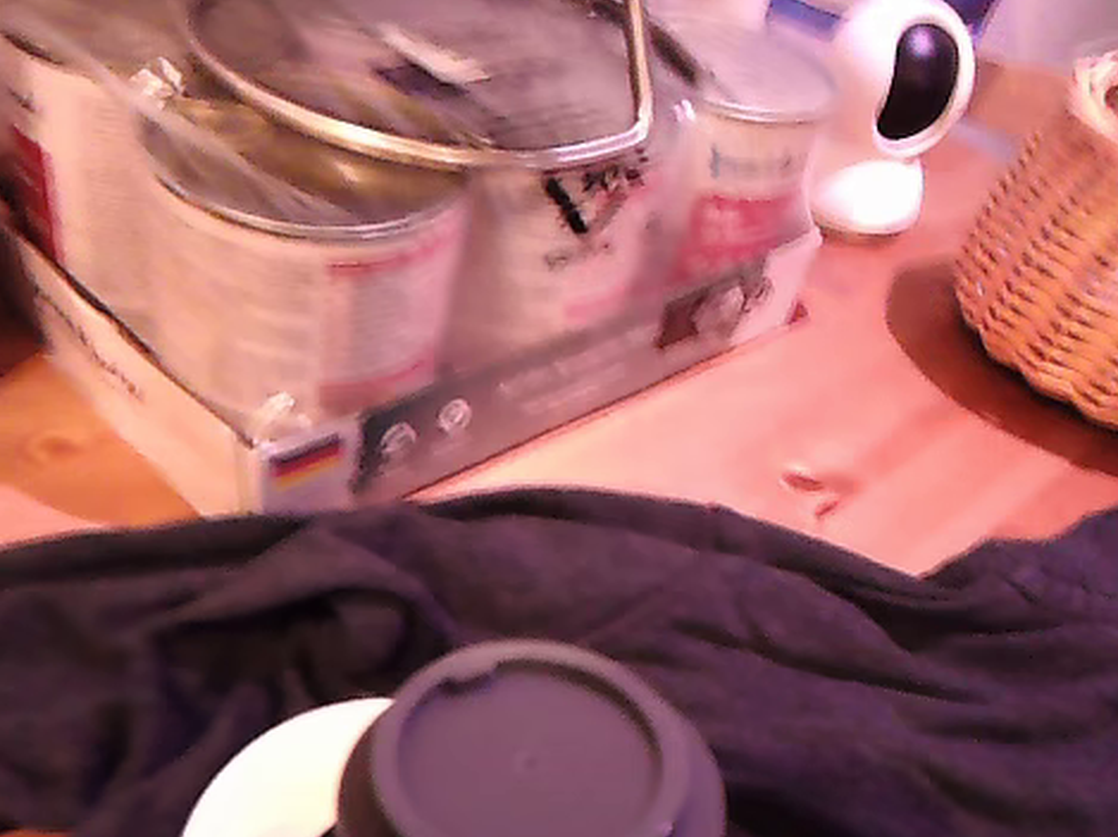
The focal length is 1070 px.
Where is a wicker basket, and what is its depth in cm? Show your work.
Position in the image: (1095, 277)
Endpoints: (1095, 60), (1095, 418)
Size in pixels = 418 - 60 = 358 px
Real size ~ 16.4 cm
Distance from the camera = focal length * real size / size in pixels = 1070 * 16.4 / 358 = 49.0 cm
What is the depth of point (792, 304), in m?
0.517
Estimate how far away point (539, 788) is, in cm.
8.5
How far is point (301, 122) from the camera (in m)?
0.324
